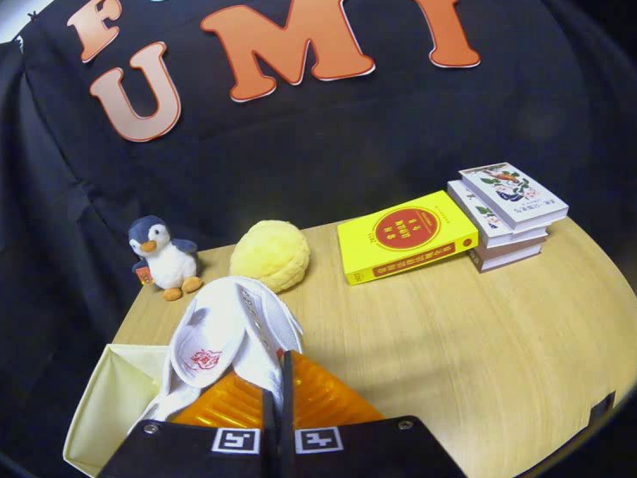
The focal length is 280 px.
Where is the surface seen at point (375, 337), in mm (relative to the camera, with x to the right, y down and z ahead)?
(99, 185, 438)

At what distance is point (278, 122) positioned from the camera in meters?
0.653

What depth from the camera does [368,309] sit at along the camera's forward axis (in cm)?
49.0

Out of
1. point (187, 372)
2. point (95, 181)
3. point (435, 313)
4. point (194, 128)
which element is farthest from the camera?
point (95, 181)

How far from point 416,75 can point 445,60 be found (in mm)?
104

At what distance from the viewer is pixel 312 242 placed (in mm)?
698

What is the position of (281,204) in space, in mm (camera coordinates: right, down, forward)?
(-105, -114, 804)

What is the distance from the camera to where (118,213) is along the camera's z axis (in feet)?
2.718

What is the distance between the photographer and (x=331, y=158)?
0.713 m

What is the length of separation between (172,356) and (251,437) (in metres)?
0.081

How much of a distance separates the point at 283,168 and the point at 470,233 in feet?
1.636

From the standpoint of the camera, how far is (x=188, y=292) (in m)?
0.629

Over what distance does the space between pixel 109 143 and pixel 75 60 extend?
391 mm

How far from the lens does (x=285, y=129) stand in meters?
0.665

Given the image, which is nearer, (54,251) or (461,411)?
(461,411)

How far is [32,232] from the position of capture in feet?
1.894

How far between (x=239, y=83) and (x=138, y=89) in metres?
0.306

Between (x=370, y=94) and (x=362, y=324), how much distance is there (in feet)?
1.912

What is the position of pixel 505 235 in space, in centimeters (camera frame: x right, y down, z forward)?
(36.5, -0.7, 46.5)

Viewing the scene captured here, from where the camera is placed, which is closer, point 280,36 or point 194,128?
point 280,36

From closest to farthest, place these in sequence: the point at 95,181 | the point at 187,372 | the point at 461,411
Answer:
the point at 187,372
the point at 461,411
the point at 95,181

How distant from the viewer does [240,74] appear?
22.27 inches

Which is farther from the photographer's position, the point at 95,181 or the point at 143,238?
the point at 95,181
